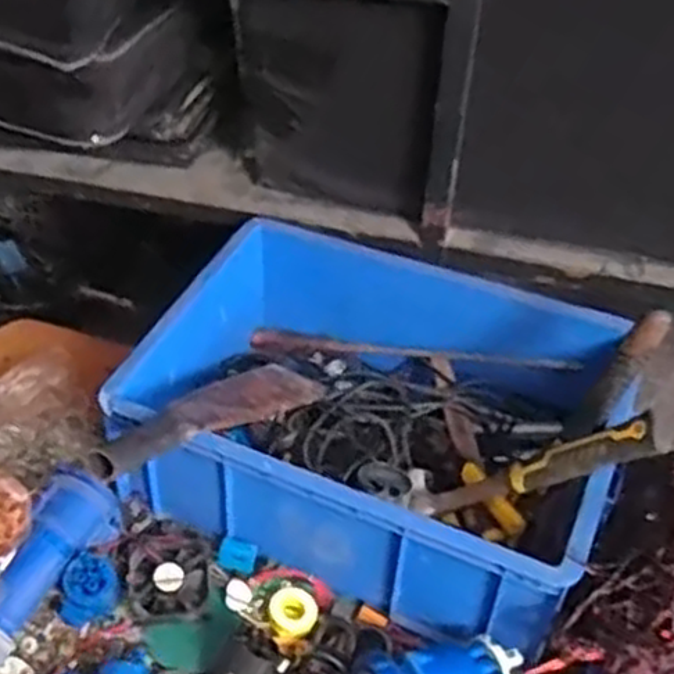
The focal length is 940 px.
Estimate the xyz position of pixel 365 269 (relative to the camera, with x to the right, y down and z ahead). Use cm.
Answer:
(3.4, -8.4, 119.4)

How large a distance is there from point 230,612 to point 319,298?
43.2 cm

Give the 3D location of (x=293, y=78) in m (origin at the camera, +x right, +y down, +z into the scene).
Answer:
(-0.053, -0.312, 1.137)

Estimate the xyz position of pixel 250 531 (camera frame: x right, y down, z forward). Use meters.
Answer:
(-0.091, 0.205, 0.986)

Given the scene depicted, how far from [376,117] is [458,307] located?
0.832 ft

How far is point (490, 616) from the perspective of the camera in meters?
0.87

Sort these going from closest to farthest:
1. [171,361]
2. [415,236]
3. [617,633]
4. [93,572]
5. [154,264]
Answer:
1. [617,633]
2. [93,572]
3. [171,361]
4. [415,236]
5. [154,264]

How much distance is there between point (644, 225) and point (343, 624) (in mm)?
747

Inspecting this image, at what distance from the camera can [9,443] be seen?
1.09 metres

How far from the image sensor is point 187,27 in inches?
48.07

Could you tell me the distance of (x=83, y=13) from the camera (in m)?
0.99

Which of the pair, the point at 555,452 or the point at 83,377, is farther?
the point at 83,377

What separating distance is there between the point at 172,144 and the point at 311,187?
0.19m

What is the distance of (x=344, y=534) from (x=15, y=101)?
688mm

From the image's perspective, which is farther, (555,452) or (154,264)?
(154,264)

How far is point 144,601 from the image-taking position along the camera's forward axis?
0.93 metres

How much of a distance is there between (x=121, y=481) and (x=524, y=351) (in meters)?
0.51

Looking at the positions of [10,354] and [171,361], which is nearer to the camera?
[171,361]

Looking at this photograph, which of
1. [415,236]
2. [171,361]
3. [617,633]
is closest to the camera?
[617,633]

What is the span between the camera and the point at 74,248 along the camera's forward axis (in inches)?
83.33

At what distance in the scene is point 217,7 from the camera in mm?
1264

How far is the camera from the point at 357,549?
3.191ft

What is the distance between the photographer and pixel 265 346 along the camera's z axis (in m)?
1.24
